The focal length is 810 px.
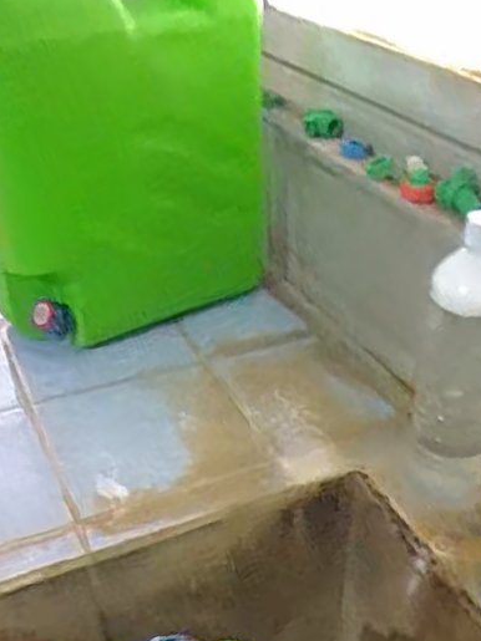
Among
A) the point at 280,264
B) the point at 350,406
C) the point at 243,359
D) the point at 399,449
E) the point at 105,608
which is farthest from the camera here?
the point at 280,264

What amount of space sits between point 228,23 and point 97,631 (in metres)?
0.67

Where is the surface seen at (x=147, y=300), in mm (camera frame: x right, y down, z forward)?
(-118, -23, 1071)

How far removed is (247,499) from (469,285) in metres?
0.29

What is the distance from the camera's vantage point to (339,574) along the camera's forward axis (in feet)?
2.79

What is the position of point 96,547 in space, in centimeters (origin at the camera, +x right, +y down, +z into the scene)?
(-12.8, 20.4, 72.5)

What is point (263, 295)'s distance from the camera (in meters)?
1.15

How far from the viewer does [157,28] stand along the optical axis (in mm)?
903

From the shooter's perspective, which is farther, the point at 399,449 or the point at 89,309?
the point at 89,309

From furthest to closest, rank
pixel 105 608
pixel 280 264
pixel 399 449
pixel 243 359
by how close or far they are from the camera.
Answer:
pixel 280 264
pixel 243 359
pixel 399 449
pixel 105 608

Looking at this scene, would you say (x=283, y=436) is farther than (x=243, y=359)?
No

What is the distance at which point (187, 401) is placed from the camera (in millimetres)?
933

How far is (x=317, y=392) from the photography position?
3.042 feet

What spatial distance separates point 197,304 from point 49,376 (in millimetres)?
225

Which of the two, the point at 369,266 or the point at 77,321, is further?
the point at 77,321

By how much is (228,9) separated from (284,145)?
24.9 centimetres

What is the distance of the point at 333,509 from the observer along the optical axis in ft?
2.61

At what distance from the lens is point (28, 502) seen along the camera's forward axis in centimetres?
78.3

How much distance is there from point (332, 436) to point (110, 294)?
0.35 metres

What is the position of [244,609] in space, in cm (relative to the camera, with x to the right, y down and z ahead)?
(0.4, 29.8, 81.4)

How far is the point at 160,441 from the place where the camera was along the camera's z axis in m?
0.87

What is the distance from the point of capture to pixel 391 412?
874mm

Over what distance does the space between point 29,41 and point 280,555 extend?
1.843 ft
